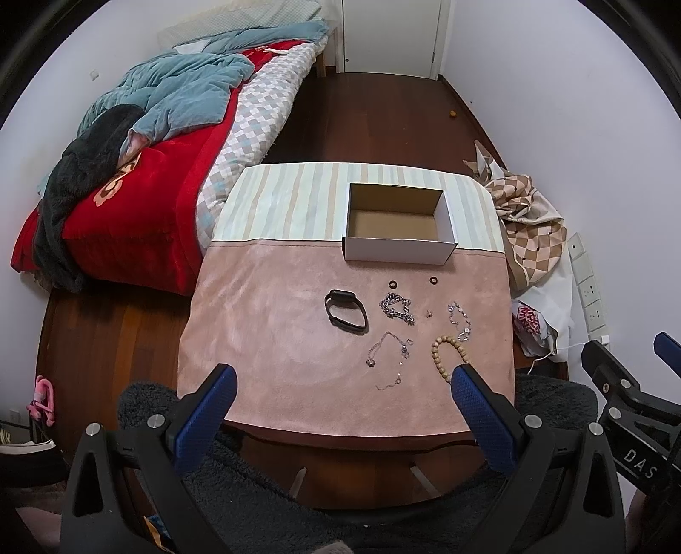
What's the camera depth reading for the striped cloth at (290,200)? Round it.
0.51 m
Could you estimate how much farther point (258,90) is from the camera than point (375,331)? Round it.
0.31 m
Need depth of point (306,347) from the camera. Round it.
0.39 m
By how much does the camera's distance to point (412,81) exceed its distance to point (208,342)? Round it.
1.30 m
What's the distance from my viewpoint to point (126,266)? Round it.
0.59 m
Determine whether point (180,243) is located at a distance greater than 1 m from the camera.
no
